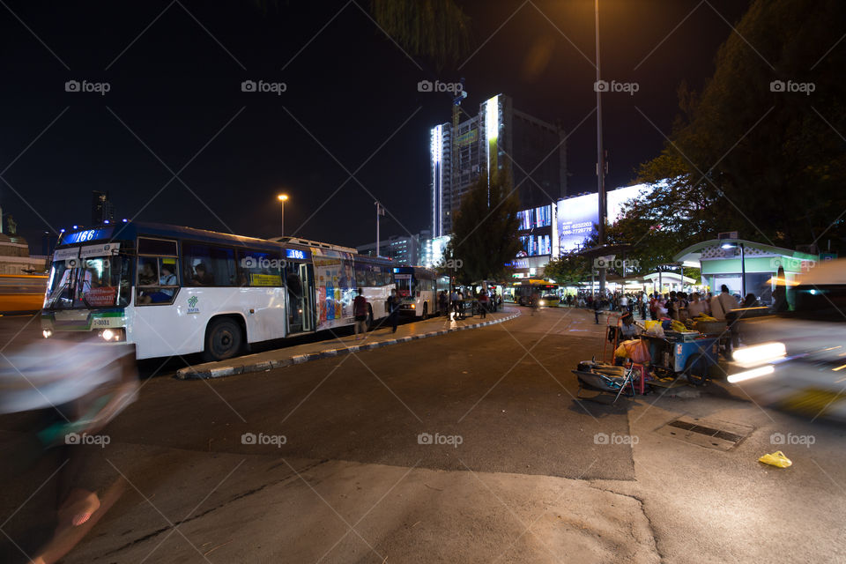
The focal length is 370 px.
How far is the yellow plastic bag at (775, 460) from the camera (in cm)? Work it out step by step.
Edge pixels: (759, 457), (791, 465)
True span ≈ 33.1 cm
Apparent span = √((791 - 759)² + (465 - 457)²) = 33 px
Distance from the camera = focal length × true span / apparent span = 370 × 33.1 / 33 = 371.1 cm
